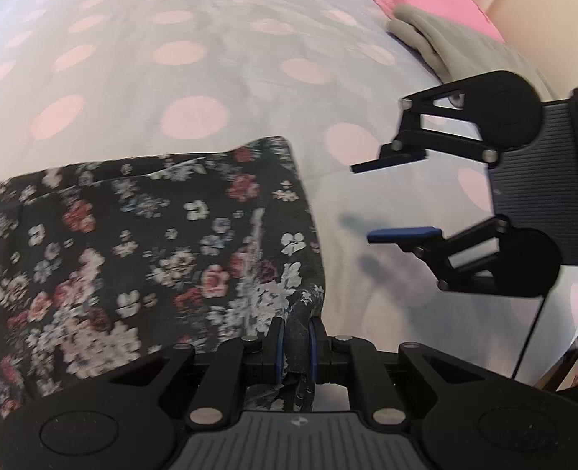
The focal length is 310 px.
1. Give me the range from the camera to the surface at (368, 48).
approximately 425 mm
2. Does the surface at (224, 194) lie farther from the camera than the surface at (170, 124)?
no
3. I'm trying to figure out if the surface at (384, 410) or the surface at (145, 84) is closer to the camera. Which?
the surface at (384, 410)
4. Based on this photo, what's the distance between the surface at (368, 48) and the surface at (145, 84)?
approximately 340 mm
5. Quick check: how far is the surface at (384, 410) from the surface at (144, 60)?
approximately 418 mm
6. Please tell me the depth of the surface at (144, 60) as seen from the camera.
approximately 316 mm
